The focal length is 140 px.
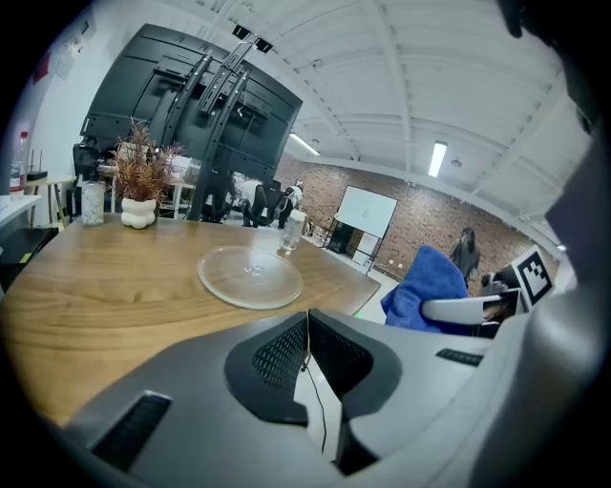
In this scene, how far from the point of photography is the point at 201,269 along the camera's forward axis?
0.261 m

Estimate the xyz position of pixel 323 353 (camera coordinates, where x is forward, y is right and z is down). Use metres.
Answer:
(0.082, 0.010, 0.073)

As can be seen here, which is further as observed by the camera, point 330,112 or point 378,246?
point 378,246

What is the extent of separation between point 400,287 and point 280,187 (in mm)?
2493

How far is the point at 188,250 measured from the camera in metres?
0.303

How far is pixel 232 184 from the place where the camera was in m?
2.025

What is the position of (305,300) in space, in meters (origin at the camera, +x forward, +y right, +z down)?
(0.308, -0.005, 0.128)

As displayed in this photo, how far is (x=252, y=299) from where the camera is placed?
9.78 inches

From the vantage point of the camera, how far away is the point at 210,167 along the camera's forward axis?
21.77 inches

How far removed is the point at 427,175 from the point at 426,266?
435.1 cm

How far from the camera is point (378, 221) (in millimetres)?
2878

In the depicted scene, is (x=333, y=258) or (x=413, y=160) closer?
(x=333, y=258)

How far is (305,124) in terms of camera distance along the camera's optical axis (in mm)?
2895

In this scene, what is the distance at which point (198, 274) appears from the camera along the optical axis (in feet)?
0.813

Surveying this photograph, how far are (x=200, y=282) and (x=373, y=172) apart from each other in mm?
4372

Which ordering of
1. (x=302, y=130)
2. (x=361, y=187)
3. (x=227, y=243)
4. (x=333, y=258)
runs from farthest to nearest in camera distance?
1. (x=361, y=187)
2. (x=302, y=130)
3. (x=333, y=258)
4. (x=227, y=243)

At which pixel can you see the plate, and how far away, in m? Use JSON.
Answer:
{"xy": [250, 277], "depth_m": 0.308}

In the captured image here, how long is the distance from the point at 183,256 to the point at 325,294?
14.03 inches
